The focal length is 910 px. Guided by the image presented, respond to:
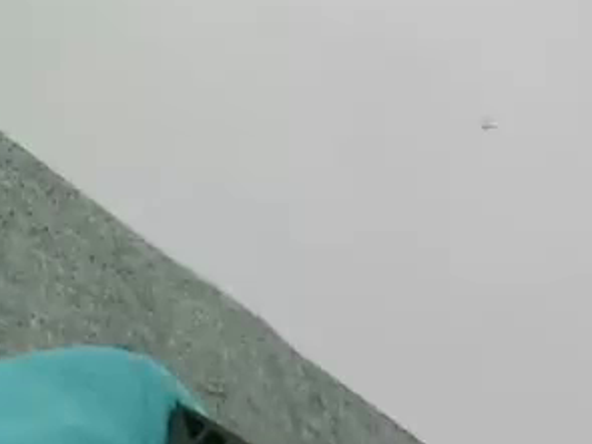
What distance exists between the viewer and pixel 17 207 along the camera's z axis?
32.1 cm

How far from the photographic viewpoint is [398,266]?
344 mm

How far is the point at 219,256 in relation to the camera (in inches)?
14.04

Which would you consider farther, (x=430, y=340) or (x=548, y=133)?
(x=430, y=340)

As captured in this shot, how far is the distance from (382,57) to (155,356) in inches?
5.22

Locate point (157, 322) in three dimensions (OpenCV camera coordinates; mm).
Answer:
(-52, 38, 337)

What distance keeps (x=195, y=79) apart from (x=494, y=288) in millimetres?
133

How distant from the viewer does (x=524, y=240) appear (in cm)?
32.5

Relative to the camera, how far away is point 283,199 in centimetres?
33.5

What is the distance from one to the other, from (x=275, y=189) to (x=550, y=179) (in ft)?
0.303

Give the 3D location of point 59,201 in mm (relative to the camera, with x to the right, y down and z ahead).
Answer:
(-88, -8, 334)

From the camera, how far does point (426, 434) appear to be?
40.0cm

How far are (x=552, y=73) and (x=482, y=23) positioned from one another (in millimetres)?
26

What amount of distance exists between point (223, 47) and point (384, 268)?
0.105 meters

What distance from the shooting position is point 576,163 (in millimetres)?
300

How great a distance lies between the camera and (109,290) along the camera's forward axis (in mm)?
330

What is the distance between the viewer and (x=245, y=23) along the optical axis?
292 millimetres

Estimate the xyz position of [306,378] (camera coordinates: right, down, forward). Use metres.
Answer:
(0.004, 0.064, 0.375)

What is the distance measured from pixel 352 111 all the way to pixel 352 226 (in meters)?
0.049
